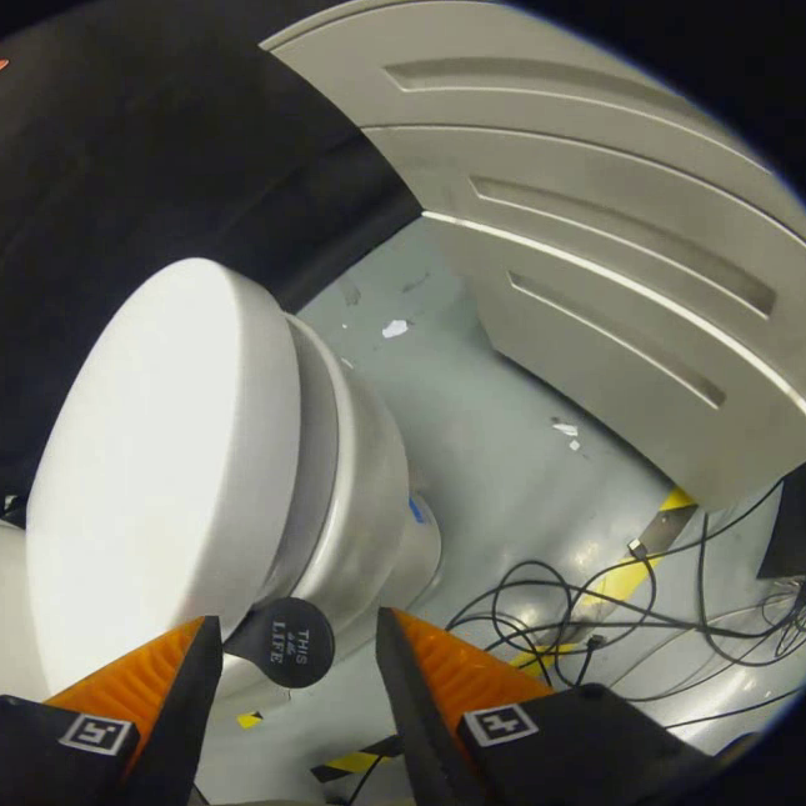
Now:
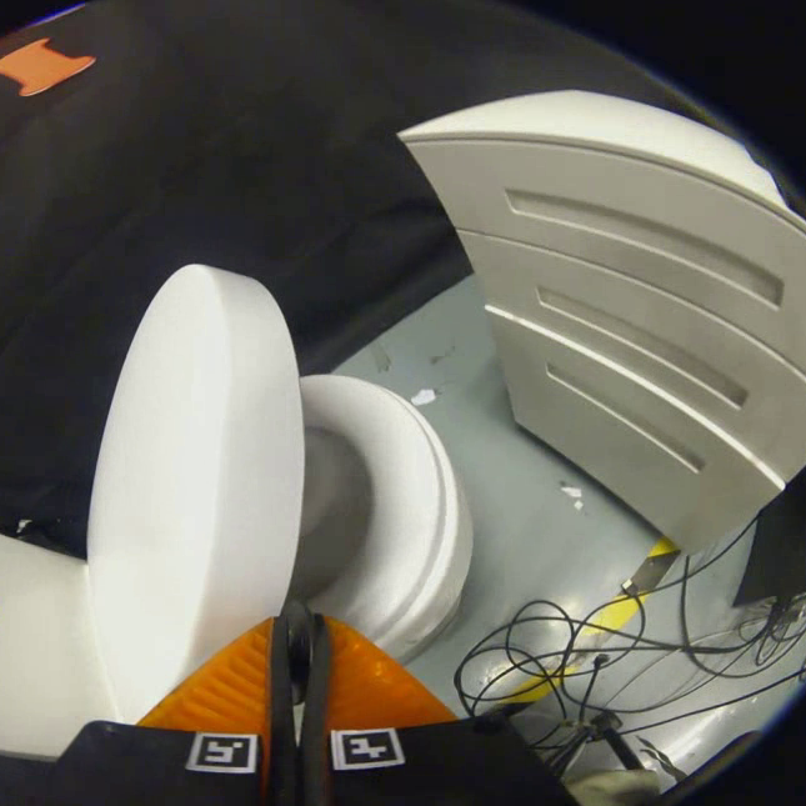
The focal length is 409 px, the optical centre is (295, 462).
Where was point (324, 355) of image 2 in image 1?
[291, 294]
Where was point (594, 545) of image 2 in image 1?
[595, 494]
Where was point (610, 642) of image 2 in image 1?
[614, 615]
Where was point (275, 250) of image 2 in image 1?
[221, 197]
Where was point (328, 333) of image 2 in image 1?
[295, 272]
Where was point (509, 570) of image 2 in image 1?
[496, 524]
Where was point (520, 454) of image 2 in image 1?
[505, 389]
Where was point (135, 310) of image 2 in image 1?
[79, 272]
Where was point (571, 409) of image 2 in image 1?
[550, 332]
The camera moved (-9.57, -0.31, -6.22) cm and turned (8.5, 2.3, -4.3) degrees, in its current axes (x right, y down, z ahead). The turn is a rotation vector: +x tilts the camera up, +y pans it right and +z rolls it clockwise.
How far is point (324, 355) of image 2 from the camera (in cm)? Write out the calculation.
Match in image 1: (291, 294)
Lens distortion: too large to triangulate
Depth by eye ≈ 109.3 cm
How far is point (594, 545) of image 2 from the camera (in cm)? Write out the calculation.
Match in image 1: (595, 494)
Lens distortion: too large to triangulate
Depth by eye ≈ 54.5 cm
